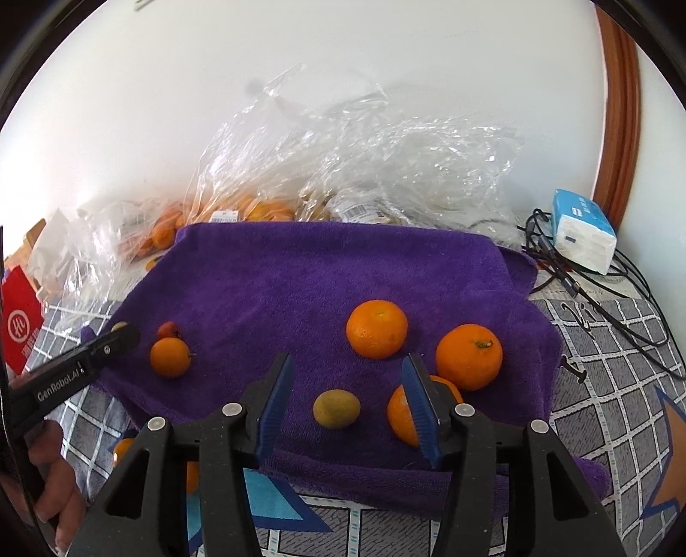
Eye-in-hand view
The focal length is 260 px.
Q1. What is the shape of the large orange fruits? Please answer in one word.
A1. Round

Q2. So how far away from us is the spot at pixel (425, 137) in this picture?
A2. 9.9 inches

Q3. Tell me: the spot at pixel (527, 241) or the spot at pixel (547, 347), which is nearer the camera?
A3. The spot at pixel (547, 347)

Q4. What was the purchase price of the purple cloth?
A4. The price of the purple cloth cannot be determined from the photo.

Q5. distance the spot at pixel (295, 326) and the purple towel at (300, 274)
A5. 2.5 inches

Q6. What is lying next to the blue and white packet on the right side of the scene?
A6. A tangle of black cables is lying next to the blue and white packet.

